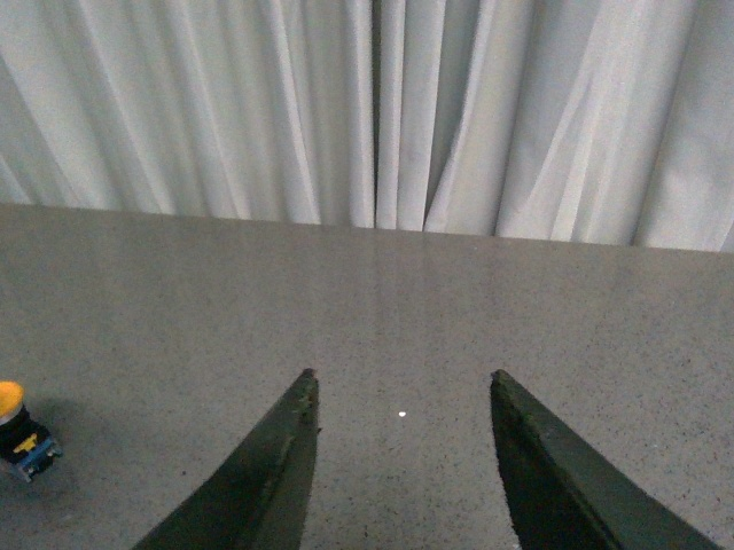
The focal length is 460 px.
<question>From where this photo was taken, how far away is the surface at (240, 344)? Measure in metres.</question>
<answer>The camera is 0.474 metres from the surface at (240, 344).</answer>
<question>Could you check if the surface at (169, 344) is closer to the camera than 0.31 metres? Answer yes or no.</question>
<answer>No</answer>
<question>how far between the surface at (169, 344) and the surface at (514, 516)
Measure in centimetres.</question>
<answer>Just about 45.9 centimetres.</answer>
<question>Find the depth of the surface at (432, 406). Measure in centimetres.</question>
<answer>It's about 39.4 centimetres away.</answer>
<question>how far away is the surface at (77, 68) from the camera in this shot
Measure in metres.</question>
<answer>Close to 0.673 metres.</answer>
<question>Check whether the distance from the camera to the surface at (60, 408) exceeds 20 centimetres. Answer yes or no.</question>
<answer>Yes</answer>
